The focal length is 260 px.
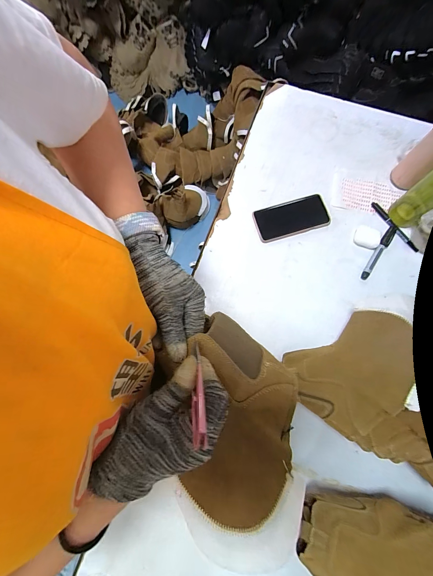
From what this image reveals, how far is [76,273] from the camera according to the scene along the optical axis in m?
0.17

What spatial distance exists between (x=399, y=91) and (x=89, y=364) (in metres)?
1.62

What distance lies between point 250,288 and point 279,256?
9.7 centimetres

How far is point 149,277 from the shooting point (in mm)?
264

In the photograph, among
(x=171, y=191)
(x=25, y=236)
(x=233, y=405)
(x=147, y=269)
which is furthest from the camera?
(x=171, y=191)

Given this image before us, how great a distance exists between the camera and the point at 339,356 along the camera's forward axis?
0.46m

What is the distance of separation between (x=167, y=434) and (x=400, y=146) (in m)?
0.81

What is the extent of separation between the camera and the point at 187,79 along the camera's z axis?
167.5 centimetres

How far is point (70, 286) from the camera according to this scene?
167 mm

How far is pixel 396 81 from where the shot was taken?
1149 mm

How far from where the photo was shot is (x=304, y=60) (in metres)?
1.18

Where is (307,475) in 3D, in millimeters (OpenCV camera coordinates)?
(167, 347, 488)

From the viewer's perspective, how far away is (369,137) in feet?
2.18

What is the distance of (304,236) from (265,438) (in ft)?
1.46

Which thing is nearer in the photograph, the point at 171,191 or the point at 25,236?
the point at 25,236

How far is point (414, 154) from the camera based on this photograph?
552 mm

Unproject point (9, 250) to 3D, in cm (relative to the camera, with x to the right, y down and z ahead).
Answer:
(-11.0, -2.0, 14.0)

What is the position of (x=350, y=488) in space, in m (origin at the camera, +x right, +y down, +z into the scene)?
(0.244, 0.366, 0.481)

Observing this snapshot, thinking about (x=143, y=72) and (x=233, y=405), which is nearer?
(x=233, y=405)

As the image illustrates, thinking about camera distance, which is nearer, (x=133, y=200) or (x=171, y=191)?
(x=133, y=200)

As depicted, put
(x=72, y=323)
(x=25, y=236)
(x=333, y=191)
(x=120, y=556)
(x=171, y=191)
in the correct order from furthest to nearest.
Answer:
(x=171, y=191)
(x=333, y=191)
(x=120, y=556)
(x=72, y=323)
(x=25, y=236)

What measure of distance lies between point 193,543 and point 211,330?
462mm

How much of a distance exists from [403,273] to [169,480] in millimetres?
653
